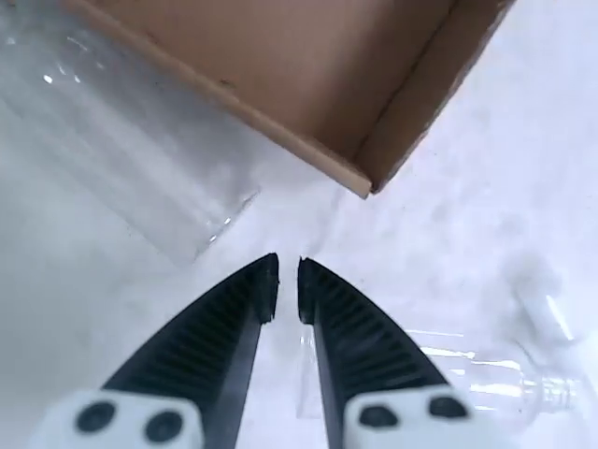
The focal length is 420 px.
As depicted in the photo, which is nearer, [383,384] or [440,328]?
[383,384]

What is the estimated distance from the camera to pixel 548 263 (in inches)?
7.34

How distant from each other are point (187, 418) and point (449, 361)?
15.3 centimetres

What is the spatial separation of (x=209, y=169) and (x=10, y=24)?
0.315ft

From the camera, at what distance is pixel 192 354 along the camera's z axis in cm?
9.3

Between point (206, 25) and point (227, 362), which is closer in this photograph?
point (227, 362)

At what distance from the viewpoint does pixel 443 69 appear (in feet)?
0.444

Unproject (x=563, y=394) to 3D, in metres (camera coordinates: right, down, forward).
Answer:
(0.120, 0.080, 0.198)

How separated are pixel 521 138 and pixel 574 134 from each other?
2.2 cm

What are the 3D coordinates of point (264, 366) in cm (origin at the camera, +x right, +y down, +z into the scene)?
(-2.0, 6.6, 19.6)

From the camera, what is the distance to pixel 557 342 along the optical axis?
0.194 m

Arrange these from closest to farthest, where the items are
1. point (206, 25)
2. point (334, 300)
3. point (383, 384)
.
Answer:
point (383, 384)
point (334, 300)
point (206, 25)

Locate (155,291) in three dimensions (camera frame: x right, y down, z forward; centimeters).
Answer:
(-6.8, 3.0, 18.8)

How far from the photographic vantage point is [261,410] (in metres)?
0.201

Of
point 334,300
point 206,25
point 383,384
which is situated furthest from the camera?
point 206,25

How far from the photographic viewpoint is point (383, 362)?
0.092 meters

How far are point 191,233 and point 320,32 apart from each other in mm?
99

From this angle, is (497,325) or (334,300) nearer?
(334,300)

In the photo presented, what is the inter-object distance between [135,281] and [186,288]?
0.022 metres

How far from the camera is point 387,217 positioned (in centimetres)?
18.2

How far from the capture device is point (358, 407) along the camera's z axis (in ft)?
0.254

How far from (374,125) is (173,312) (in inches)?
4.75

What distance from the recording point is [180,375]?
86 millimetres
